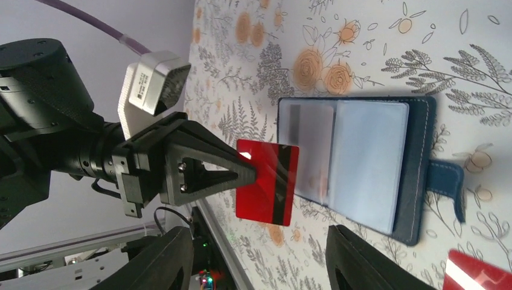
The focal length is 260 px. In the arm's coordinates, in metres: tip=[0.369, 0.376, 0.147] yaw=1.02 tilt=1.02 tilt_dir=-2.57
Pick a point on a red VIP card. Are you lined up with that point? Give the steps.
Red VIP card: pixel (471, 274)
Spot straight below the gripper: (434, 190)
Offset right in the image ≈ 0.019 m
Offset up in the image ≈ -0.048 m
Image right, in the arm's axes = (cos(yaw), sin(yaw)) = (cos(1.02), sin(1.02)) = (0.523, 0.852)
Image up, in the arm's axes = (-sin(yaw), cos(yaw)) = (-0.852, 0.523)
Move = offset right × image right + offset up × image up = 0.019 × (0.523, 0.852) + (-0.048) × (-0.852, 0.523) = (0.051, -0.009) m
Target = tip + move = (0.369, 0.376) + (0.051, -0.009) = (0.420, 0.367) m
Distance to move = √(0.051² + (-0.009)²) = 0.052 m
Lined up (within 0.02 m)? 0.052 ≥ 0.02, so no
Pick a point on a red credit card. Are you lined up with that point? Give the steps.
Red credit card: pixel (264, 202)
Spot straight below the gripper: (434, 190)
Offset right in the image ≈ -0.120 m
Offset up in the image ≈ -0.026 m
Image right, in the arm's axes = (cos(yaw), sin(yaw)) = (cos(1.02), sin(1.02)) = (0.523, 0.852)
Image up, in the arm's axes = (-sin(yaw), cos(yaw)) = (-0.852, 0.523)
Move = offset right × image right + offset up × image up = -0.120 × (0.523, 0.852) + (-0.026) × (-0.852, 0.523) = (-0.041, -0.116) m
Target = tip + move = (0.369, 0.376) + (-0.041, -0.116) = (0.328, 0.260) m
Distance to move = √((-0.041)² + (-0.116)²) = 0.123 m
Lined up (within 0.02 m)? 0.123 ≥ 0.02, so no
